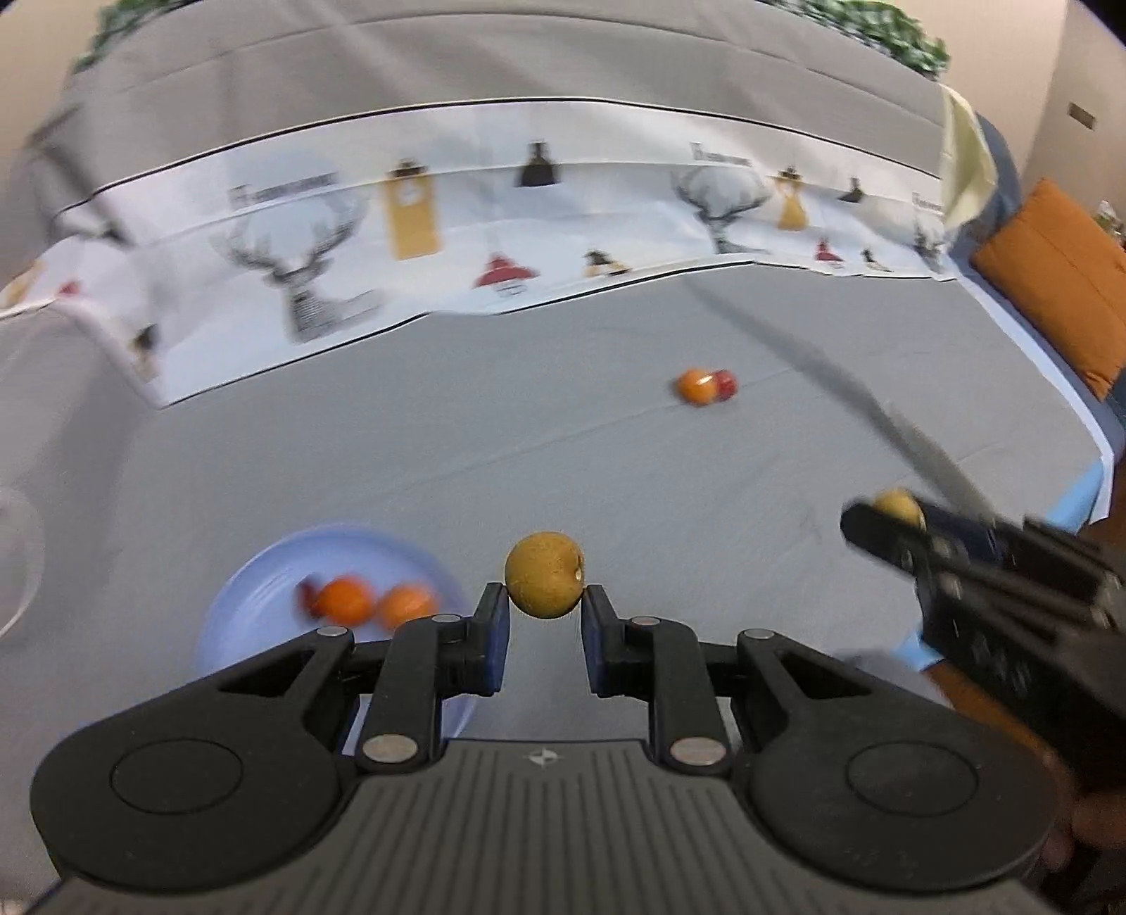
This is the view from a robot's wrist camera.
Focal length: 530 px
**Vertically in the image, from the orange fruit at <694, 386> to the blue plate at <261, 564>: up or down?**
down

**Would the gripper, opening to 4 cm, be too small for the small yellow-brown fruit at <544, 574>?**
no

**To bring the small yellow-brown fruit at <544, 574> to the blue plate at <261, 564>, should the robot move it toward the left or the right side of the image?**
left

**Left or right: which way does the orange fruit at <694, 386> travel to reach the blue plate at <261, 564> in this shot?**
left

